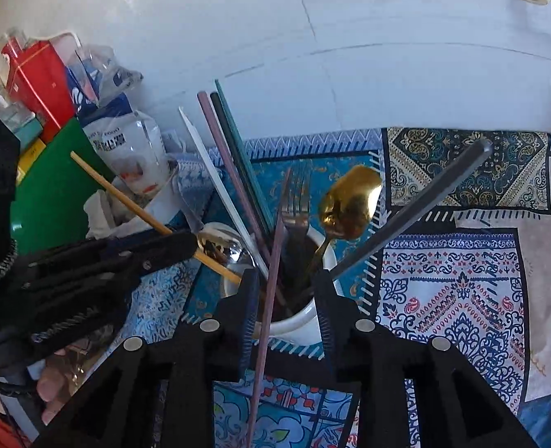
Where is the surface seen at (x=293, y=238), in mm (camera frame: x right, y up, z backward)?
(14, -11, -197)

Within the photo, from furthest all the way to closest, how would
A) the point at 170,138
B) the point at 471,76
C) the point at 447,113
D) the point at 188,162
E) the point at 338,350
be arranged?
1. the point at 170,138
2. the point at 188,162
3. the point at 447,113
4. the point at 471,76
5. the point at 338,350

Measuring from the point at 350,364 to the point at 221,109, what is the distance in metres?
0.19

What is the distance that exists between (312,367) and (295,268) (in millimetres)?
104

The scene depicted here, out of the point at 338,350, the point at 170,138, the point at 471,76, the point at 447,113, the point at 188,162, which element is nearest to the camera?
the point at 338,350

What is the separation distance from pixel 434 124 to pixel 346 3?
6.68 inches

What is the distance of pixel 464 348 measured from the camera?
0.16 metres

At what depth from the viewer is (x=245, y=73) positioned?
262 mm

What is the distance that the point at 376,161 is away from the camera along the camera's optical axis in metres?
0.29

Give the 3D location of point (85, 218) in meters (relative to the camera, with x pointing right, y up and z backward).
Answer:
(-0.337, 0.006, -0.355)

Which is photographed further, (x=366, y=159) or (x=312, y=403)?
(x=366, y=159)

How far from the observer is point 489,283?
18.1 cm

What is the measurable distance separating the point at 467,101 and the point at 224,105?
256 millimetres

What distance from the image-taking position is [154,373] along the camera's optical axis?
6.4 cm

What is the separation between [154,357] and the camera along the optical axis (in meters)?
0.07

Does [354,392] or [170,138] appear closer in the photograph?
[354,392]

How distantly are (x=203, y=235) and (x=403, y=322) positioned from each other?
19.9cm

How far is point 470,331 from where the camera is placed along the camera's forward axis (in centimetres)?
16.7

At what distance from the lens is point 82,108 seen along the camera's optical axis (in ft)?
0.68

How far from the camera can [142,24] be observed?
0.21 m

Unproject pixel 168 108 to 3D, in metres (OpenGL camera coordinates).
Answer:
(-0.166, 0.176, -0.337)

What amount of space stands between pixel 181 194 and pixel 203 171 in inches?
1.69
